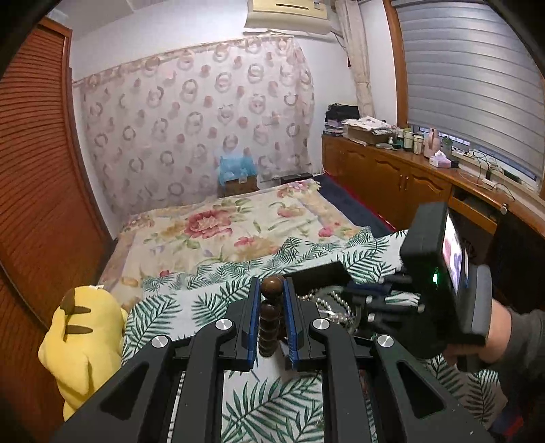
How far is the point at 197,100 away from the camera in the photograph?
154.6 centimetres

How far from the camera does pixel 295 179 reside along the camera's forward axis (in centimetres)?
212.2

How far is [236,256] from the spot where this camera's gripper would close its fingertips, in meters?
0.754

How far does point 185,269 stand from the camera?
821 mm

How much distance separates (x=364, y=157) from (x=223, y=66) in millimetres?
1538

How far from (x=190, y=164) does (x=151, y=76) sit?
997 mm

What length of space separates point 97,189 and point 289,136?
2.064 m

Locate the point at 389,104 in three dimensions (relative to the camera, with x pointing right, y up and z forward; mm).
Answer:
(1123, 1222, 1507)

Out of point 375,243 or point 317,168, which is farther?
point 317,168

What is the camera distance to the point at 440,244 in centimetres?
10.5

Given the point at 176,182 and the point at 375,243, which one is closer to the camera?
the point at 375,243

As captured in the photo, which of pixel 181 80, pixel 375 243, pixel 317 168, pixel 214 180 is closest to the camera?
pixel 375 243

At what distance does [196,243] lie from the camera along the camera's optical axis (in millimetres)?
981

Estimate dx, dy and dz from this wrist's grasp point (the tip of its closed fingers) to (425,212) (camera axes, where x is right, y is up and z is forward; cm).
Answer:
(12.2, 5.1, 0.2)

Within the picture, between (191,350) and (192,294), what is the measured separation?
1.063ft

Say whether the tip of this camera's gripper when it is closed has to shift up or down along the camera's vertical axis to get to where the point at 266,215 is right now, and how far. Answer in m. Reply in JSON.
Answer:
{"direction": "up", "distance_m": 0.126}

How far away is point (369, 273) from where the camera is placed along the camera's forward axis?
36.2 cm

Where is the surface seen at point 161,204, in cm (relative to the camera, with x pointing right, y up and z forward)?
(-112.1, 27.7, 189.5)

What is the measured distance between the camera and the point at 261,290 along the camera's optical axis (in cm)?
11.5

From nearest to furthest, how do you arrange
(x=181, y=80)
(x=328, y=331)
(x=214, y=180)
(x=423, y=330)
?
1. (x=328, y=331)
2. (x=423, y=330)
3. (x=181, y=80)
4. (x=214, y=180)

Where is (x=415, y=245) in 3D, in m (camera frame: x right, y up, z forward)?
(0.091, -0.009, 0.111)

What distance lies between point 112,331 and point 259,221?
2.874 ft

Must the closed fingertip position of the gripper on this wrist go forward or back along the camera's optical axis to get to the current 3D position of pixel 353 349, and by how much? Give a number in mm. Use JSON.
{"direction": "back", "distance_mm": 69}

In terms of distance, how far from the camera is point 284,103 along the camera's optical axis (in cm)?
178.5

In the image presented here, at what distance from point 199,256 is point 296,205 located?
62.9cm

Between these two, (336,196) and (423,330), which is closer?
(423,330)

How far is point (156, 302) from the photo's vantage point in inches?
13.29
